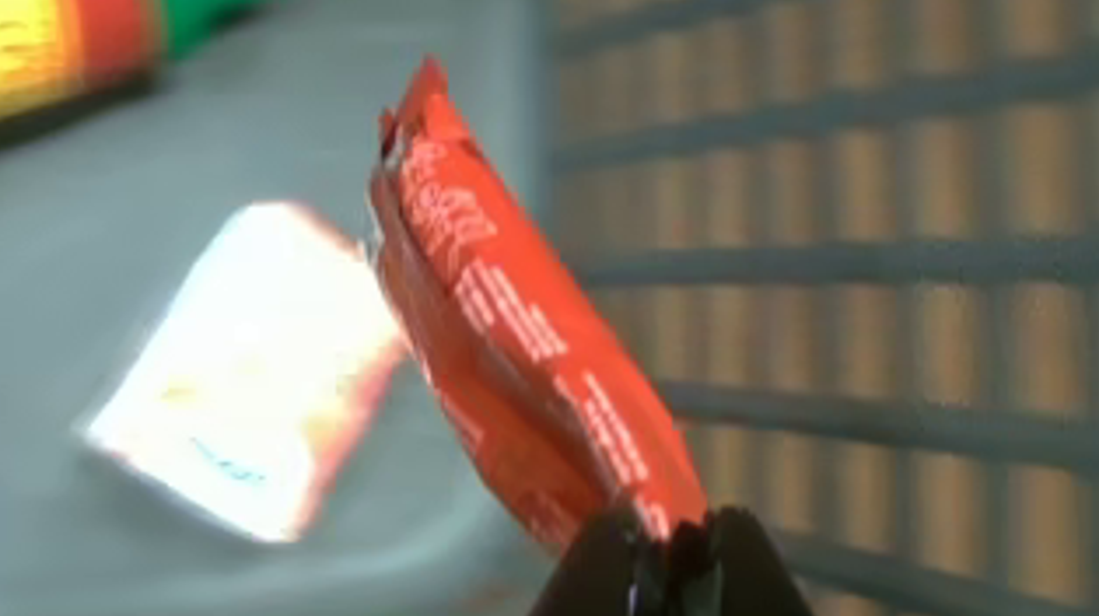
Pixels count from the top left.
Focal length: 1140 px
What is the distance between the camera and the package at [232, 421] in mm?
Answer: Seen from the camera, the package at [232, 421] lies at a depth of 304 millimetres.
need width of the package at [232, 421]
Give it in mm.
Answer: Measured across, the package at [232, 421] comes to 62 millimetres.
